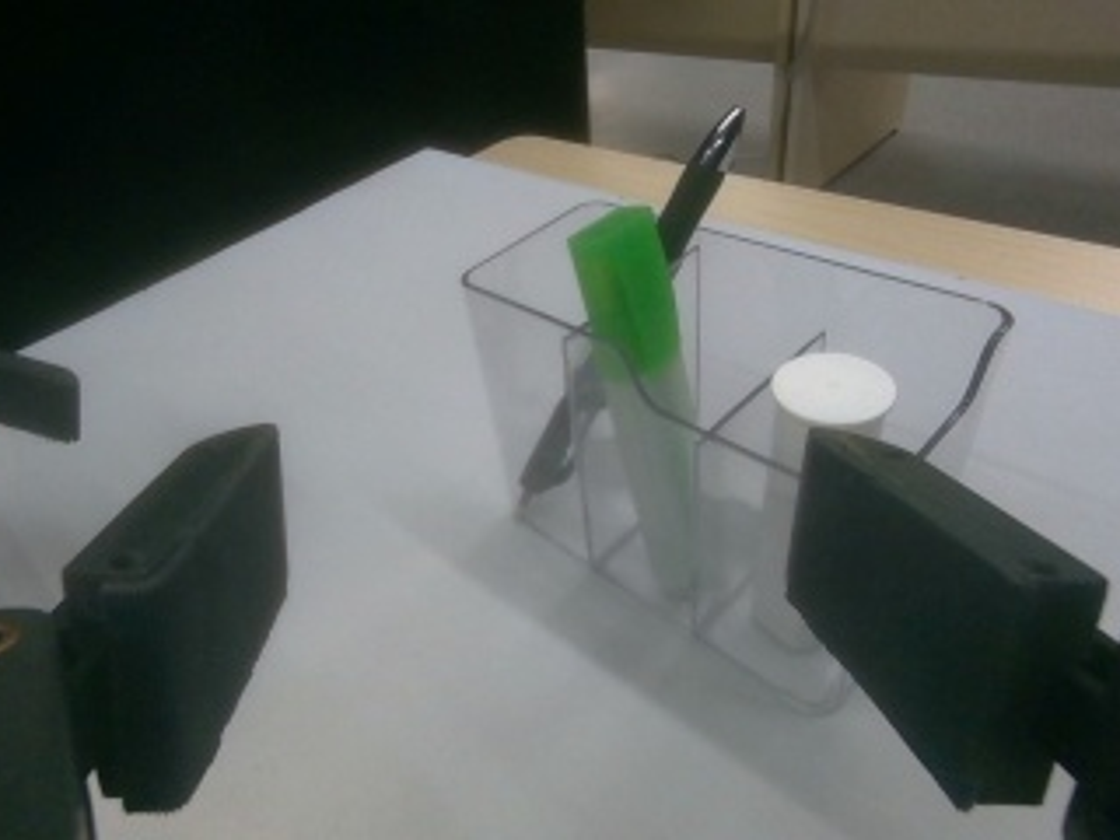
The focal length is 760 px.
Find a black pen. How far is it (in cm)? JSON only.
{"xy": [547, 463], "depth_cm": 24.5}
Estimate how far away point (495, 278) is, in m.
0.24
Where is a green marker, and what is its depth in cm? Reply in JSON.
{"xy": [621, 264], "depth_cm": 18.9}
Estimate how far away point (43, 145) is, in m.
0.77
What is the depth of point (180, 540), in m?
0.07
